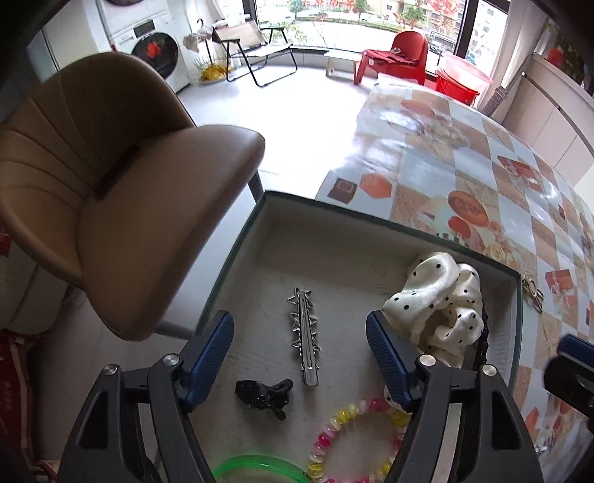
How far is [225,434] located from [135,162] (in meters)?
0.570

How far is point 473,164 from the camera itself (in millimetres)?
207

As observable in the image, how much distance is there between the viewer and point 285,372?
12.9cm

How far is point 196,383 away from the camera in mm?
66

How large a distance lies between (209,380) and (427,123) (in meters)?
0.348

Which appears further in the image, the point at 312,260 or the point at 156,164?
the point at 156,164

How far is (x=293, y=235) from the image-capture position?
0.166m

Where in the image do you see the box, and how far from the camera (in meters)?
(390,232), 0.140 meters

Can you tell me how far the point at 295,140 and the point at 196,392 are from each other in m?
1.165

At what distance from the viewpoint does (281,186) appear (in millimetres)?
929

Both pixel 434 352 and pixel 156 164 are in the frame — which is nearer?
pixel 434 352

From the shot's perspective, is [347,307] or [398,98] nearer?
[347,307]

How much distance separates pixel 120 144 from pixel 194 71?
181.2cm

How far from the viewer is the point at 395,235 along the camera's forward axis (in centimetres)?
14.1

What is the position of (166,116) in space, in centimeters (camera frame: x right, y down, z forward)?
(-32.9, -34.0, 42.0)

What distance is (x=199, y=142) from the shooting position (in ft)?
1.370

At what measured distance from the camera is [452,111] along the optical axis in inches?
9.89

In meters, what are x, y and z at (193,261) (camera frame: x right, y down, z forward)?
(-0.175, 0.012, 0.351)
